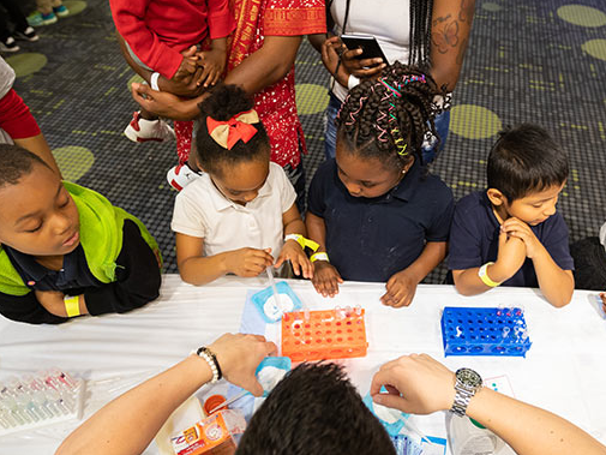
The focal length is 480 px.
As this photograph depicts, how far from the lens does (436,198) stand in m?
1.32

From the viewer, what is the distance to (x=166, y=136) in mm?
1724

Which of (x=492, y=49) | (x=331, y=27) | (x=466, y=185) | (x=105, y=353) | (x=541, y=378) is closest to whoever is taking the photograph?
(x=541, y=378)

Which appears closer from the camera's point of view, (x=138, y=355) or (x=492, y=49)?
(x=138, y=355)

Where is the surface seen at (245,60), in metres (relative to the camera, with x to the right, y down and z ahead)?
(-0.15, -0.46, 1.34)

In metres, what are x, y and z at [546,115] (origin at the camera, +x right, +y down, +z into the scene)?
(1.52, -0.70, 2.79)

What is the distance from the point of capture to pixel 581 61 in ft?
10.4

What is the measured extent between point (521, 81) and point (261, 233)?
251 cm

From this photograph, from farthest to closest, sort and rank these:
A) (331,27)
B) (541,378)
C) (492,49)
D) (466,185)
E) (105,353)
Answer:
(492,49)
(466,185)
(331,27)
(105,353)
(541,378)

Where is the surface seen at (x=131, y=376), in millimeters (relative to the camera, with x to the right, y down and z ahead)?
(-378, 335, 1143)

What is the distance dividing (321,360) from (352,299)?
20 centimetres

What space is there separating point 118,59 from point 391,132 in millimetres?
3010

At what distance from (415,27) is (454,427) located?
1.11 m

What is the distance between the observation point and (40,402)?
1075mm

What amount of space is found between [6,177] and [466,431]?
1.05 m

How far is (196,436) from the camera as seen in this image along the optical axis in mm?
954

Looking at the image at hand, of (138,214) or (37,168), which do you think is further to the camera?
(138,214)

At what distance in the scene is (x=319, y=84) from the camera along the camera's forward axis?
3.20 metres

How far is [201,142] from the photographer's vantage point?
1230 millimetres

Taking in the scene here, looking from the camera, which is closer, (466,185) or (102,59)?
(466,185)

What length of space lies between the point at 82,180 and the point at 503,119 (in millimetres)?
2416

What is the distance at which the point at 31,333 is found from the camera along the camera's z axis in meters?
1.25

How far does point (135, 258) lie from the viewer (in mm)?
1235
